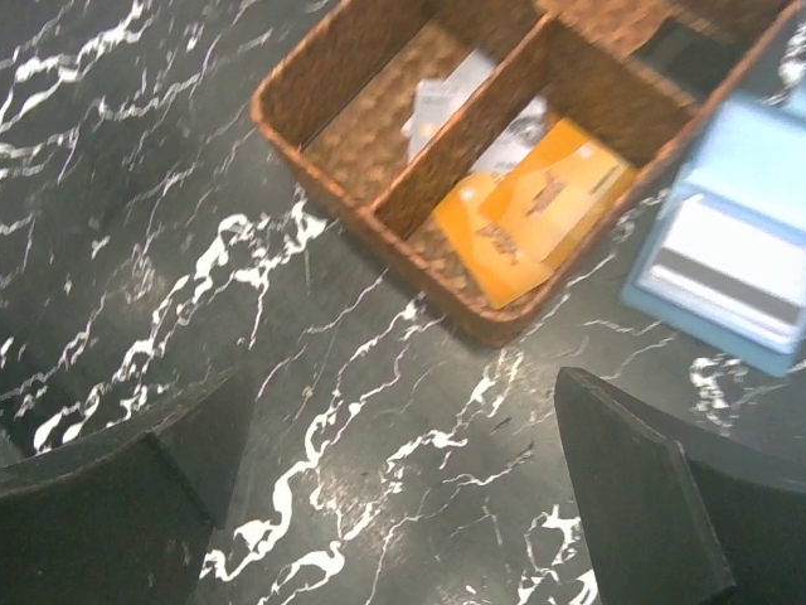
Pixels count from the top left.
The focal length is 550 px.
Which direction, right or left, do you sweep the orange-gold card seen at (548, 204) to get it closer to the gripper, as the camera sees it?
left
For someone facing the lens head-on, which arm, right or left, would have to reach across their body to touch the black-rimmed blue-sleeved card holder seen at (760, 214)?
right
